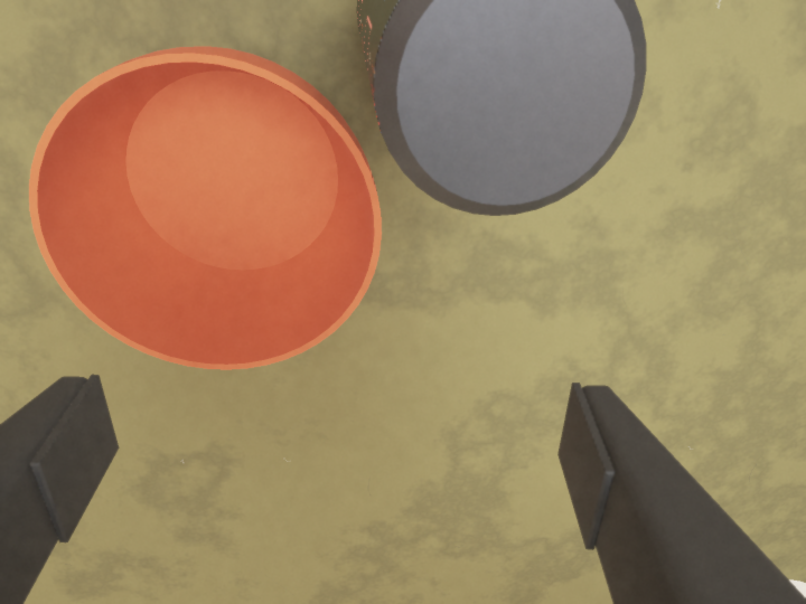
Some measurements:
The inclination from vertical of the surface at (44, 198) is 1 degree.
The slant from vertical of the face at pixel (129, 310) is 5 degrees.
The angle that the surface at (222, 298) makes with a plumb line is 20 degrees.
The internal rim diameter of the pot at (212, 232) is 11 cm.
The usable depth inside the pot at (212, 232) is 5 cm.
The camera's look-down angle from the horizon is 59 degrees.
